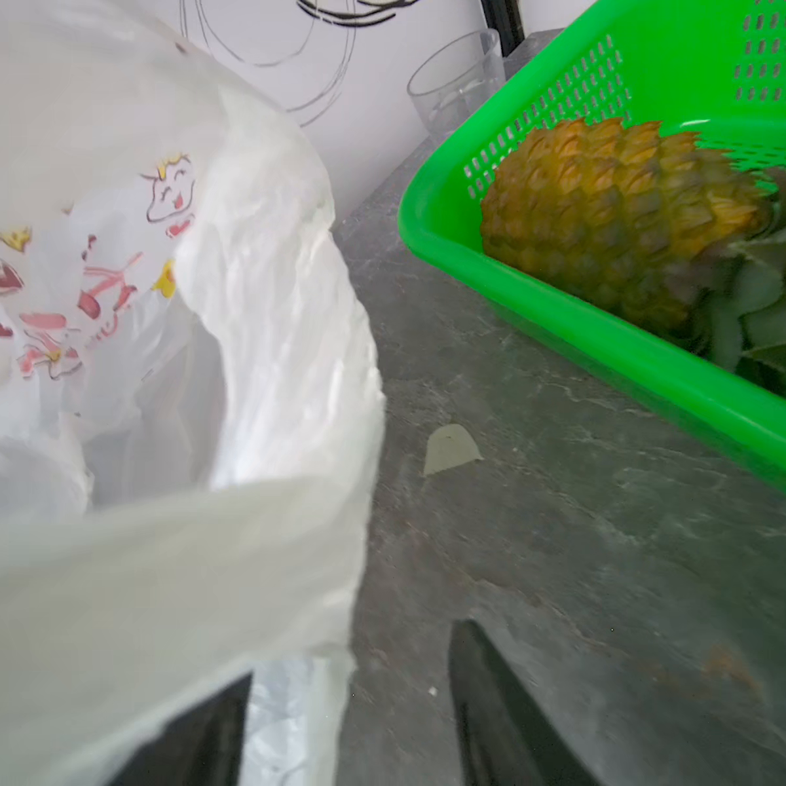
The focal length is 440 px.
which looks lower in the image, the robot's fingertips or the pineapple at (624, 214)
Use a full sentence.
In the image, the robot's fingertips appear lower than the pineapple at (624, 214).

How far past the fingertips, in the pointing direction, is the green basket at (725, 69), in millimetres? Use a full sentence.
The gripper's remaining advance to be level with the green basket at (725, 69) is 285mm.

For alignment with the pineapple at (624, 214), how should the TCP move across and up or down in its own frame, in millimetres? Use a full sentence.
The in-plane displacement from the gripper axis to the pineapple at (624, 214) amounts to 117mm right and 67mm up.

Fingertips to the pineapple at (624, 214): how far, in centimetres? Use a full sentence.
The separation between the fingertips and the pineapple at (624, 214) measures 19.6cm.

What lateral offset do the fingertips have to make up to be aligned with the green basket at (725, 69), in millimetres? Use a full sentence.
For the fingers to line up with the green basket at (725, 69), the hand should shift 242mm right.

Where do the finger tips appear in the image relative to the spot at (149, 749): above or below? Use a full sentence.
The finger tips appear above the spot at (149, 749) in the image.

